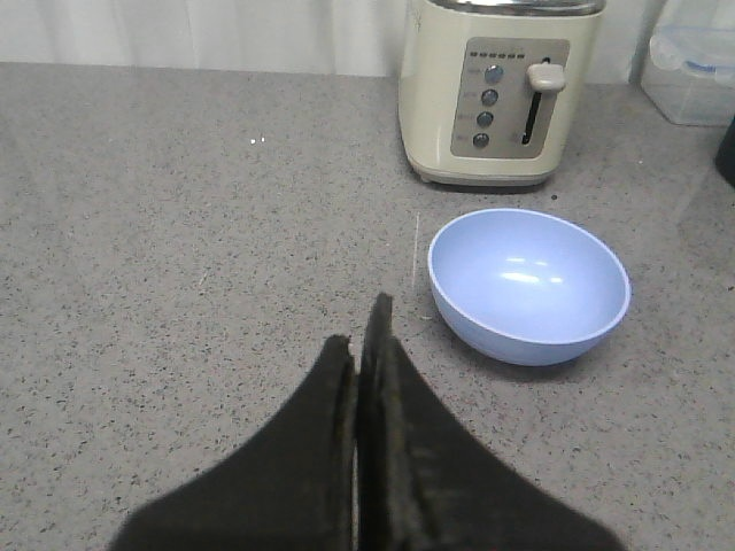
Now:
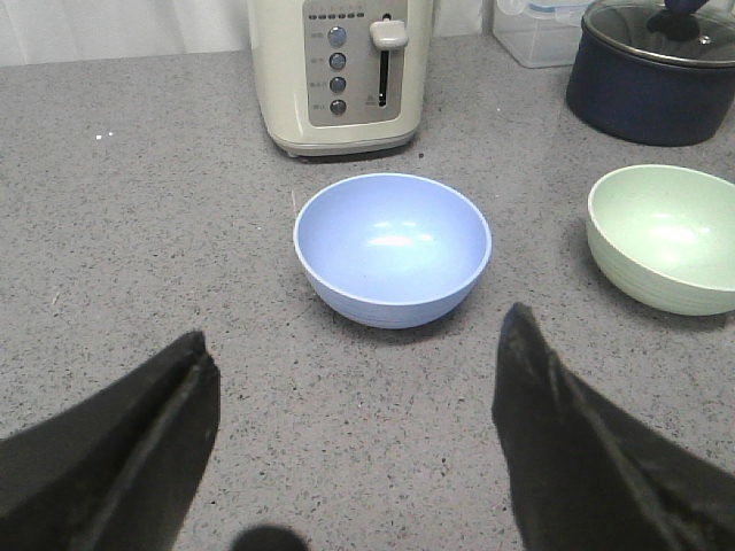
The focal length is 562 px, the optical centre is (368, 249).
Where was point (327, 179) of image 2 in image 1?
[457, 208]
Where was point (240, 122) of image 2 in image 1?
[379, 143]
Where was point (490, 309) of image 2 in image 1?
[616, 363]
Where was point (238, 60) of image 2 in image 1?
[382, 85]
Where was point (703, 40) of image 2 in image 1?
out of view
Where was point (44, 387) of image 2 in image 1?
[185, 357]
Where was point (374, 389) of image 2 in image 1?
[487, 420]
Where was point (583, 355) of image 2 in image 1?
[714, 428]
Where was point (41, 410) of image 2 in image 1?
[181, 377]
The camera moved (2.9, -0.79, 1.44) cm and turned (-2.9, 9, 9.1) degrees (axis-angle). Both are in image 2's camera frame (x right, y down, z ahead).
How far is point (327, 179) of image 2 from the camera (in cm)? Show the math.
Same point in image 1: (457, 208)
Lens distortion: small
With the camera's turn undone = (457, 208) rotated by (2.9, -9, -9.1) degrees = (359, 173)
Parallax in x = 359 - 327 = 32 px
Pixels from centre = 359 - 368 = -9 px
Depth = (focal length · move right - pixels from centre · move ahead) / parallax = (562 · 2.9 - (-9) · 1.44) / 32 = (1629.8 - (-12.96)) / 32 = 1642.76 / 32 = 51.3 cm
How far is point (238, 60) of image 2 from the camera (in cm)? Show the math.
Same point in image 1: (382, 85)
Lens distortion: small
With the camera's turn undone = (382, 85) rotated by (2.9, -9, -9.1) degrees = (264, 58)
Parallax in x = 264 - 238 = 26 px
Pixels from centre = 264 - 368 = -104 px
Depth = (focal length · move right - pixels from centre · move ahead) / parallax = (562 · 2.9 - (-104) · 1.44) / 26 = (1629.8 - (-149.76)) / 26 = 1779.56 / 26 = 68.4 cm
